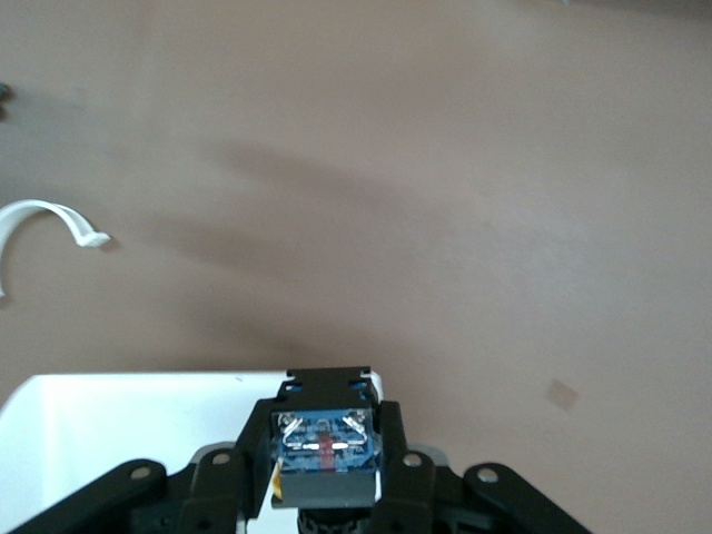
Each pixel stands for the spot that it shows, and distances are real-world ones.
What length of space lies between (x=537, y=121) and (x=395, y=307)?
0.850 feet

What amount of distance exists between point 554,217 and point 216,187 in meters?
0.395

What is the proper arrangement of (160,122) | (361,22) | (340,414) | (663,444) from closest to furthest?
(340,414) → (663,444) → (361,22) → (160,122)

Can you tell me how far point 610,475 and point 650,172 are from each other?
32.4cm

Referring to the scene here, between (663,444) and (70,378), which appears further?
(663,444)

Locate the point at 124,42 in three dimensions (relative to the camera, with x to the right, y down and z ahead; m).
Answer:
(-0.305, -0.294, 0.554)

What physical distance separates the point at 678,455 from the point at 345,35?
0.589 m

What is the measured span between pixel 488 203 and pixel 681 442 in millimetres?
318

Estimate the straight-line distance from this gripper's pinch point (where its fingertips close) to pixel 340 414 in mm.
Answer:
22

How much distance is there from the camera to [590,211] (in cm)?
46.1

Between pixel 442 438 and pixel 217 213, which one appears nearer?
pixel 442 438

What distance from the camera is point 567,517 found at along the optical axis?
9.4 cm

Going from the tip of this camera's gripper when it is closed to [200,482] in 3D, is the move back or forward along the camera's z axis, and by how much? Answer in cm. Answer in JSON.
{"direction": "back", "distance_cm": 5.6}

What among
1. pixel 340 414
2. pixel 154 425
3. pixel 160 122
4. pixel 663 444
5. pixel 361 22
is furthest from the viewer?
pixel 160 122

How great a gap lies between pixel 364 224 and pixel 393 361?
0.160 metres

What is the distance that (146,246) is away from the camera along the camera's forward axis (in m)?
0.541

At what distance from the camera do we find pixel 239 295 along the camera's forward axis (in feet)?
1.706

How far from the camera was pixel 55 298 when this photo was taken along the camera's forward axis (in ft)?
1.836

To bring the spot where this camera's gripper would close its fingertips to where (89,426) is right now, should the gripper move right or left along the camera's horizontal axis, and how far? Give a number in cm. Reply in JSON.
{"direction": "left", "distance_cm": 18.7}

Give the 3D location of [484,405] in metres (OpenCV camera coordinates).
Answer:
(0.138, 0.151, 0.473)

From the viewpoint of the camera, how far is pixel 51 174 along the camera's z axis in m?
0.565

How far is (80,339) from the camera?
552 mm

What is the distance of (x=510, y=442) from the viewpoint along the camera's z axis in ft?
1.535

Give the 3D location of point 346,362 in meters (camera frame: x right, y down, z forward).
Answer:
(-0.014, 0.108, 0.498)

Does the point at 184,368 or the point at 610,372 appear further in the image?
the point at 184,368

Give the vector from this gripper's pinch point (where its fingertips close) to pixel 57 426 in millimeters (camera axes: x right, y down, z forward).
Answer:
(-212, 57, 151)

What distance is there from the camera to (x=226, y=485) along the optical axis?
106 millimetres
